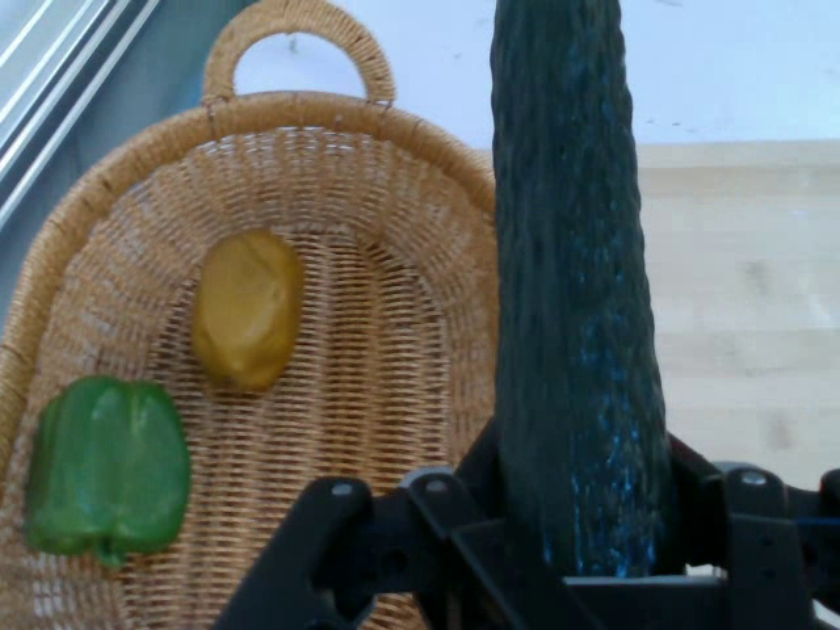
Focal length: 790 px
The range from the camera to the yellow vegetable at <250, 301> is 40 cm.
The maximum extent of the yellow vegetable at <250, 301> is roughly 8 cm.
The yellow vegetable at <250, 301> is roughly 5 cm across.
